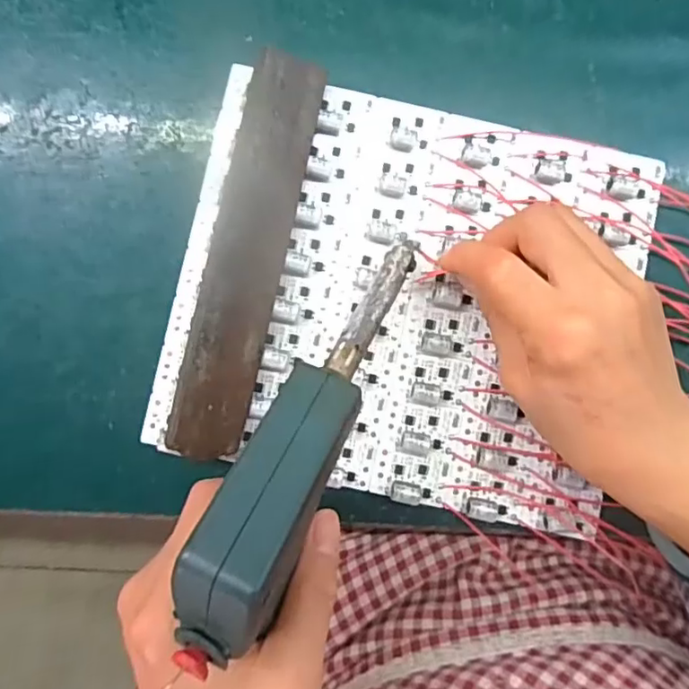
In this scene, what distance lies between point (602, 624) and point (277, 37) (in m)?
0.36

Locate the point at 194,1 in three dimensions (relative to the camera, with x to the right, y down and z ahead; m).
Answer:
(-0.081, -0.184, 0.281)

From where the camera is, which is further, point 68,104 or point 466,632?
point 466,632

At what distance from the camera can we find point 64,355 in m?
0.30

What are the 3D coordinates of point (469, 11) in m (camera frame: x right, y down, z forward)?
(0.069, -0.184, 0.291)

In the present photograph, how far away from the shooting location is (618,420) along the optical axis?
0.761ft

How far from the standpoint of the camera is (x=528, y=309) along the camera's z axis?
22.9 centimetres

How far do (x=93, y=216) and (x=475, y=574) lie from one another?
292 mm

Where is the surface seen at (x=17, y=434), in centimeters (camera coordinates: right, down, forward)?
(-16.7, 4.3, 30.1)

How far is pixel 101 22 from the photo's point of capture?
28.0 centimetres

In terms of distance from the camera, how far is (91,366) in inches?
11.76

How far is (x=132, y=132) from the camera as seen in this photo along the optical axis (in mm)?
287

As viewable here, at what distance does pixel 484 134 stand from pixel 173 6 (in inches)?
7.08

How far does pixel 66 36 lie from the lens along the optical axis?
0.28 meters

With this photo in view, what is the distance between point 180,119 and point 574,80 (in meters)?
0.22

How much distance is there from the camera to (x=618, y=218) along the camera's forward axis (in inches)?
11.82

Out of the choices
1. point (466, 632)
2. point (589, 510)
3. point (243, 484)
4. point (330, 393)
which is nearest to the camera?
point (243, 484)

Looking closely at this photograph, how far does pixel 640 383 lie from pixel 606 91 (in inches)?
6.80

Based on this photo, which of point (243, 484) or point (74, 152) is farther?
point (74, 152)

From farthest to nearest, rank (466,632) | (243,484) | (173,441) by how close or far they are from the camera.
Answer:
(466,632), (173,441), (243,484)

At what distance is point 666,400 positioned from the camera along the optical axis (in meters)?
0.24

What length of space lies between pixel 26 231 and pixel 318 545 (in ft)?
0.69

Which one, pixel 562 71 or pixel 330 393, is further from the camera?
pixel 562 71
